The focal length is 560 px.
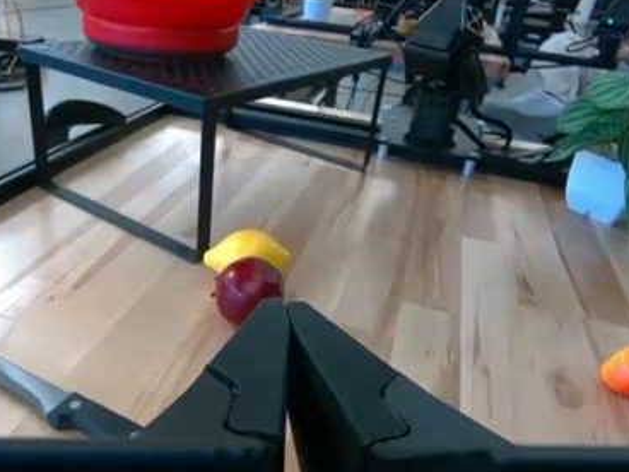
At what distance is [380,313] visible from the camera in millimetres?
426

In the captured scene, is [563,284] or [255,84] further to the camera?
[563,284]

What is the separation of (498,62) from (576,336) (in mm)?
1442

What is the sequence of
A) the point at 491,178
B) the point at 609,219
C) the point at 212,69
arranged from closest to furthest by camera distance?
the point at 212,69, the point at 609,219, the point at 491,178

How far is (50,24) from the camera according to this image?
4.183 meters

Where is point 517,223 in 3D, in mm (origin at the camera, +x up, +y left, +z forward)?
(13, -211, 626)

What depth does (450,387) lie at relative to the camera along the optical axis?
14.25 inches

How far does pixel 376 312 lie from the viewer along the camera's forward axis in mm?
428

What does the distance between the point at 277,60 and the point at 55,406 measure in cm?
36.8

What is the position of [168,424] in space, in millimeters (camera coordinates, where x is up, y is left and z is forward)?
(-21, 16, 59)

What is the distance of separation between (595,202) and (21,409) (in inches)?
23.87

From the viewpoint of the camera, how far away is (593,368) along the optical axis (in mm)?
409

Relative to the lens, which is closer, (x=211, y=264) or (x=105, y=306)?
(x=105, y=306)

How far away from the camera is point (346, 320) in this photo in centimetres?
40.9

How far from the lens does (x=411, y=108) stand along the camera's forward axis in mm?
868

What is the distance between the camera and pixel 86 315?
0.362 m

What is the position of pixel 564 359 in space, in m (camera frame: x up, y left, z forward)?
(-0.086, -0.171, 0.411)

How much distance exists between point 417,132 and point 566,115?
18.1 cm

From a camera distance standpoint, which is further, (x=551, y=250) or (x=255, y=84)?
(x=551, y=250)

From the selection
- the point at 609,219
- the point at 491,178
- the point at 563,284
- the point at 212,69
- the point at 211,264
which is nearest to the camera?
the point at 211,264

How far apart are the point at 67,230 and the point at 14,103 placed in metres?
3.588

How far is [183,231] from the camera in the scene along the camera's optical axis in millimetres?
492

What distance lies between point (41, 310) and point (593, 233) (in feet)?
1.815
